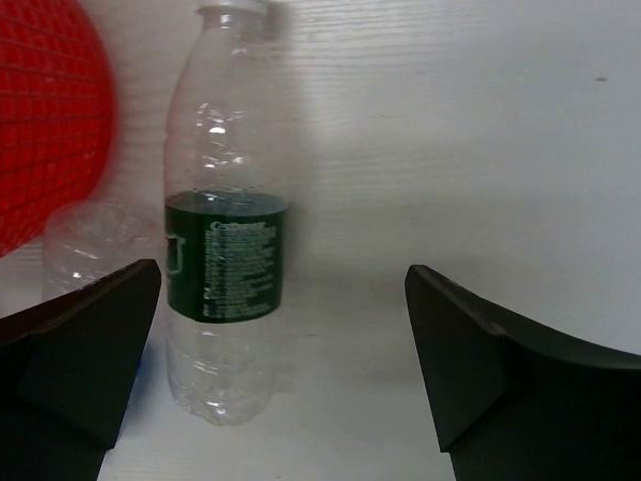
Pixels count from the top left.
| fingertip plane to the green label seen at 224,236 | 4cm |
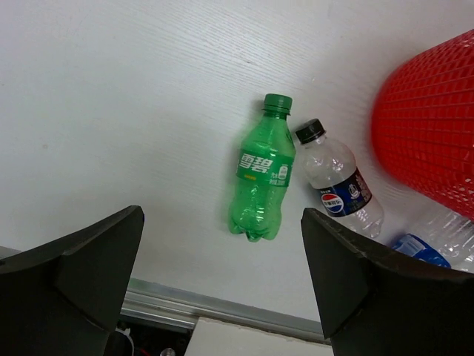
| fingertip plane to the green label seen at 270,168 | 12cm |
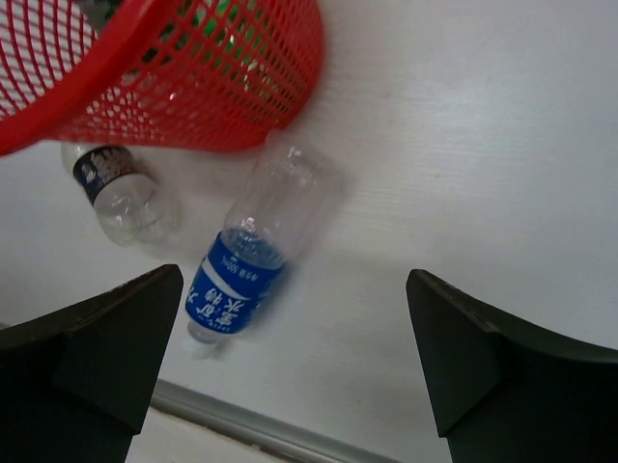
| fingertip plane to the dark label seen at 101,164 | 19cm |
